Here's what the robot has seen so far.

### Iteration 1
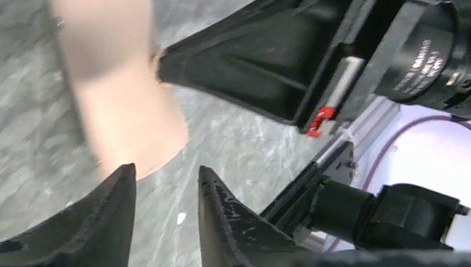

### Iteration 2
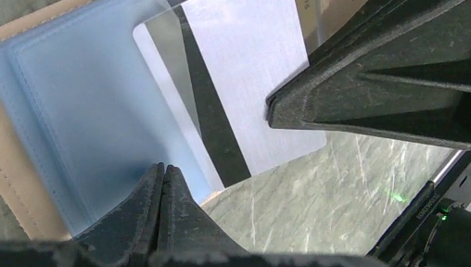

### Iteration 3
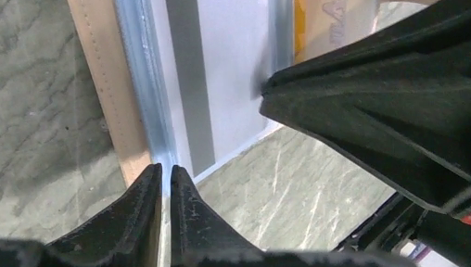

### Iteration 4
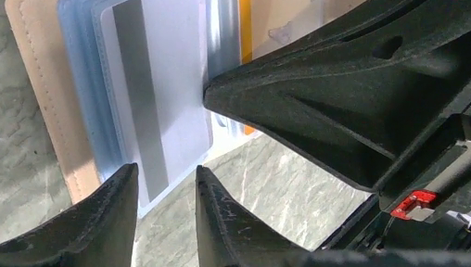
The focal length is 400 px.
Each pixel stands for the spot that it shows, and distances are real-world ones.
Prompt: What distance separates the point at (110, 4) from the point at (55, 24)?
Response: 2.0 cm

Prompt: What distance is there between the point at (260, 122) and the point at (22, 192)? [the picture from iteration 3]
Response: 10.7 cm

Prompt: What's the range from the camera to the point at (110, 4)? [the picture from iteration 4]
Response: 13.2 cm

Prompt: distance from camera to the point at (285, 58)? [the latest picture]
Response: 15.9 cm

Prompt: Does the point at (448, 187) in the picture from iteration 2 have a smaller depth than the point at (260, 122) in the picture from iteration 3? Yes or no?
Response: no

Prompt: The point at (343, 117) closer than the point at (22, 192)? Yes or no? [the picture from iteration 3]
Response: no

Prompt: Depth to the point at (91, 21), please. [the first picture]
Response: 18.8 cm

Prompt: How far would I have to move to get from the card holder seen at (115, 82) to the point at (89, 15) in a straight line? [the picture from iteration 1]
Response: 3.7 cm

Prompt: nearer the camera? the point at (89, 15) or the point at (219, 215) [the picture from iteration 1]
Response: the point at (219, 215)

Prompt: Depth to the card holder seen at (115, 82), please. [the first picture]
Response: 20.6 cm

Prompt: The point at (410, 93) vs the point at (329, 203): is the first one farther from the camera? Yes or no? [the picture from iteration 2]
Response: no

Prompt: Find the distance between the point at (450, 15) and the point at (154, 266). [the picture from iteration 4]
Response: 17.6 cm

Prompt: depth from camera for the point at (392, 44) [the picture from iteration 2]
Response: 14.6 cm

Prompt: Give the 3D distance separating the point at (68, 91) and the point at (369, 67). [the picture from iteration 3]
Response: 10.5 cm

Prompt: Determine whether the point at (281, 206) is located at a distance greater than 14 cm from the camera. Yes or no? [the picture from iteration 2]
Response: yes

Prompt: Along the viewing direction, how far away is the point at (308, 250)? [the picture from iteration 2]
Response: 26.8 cm

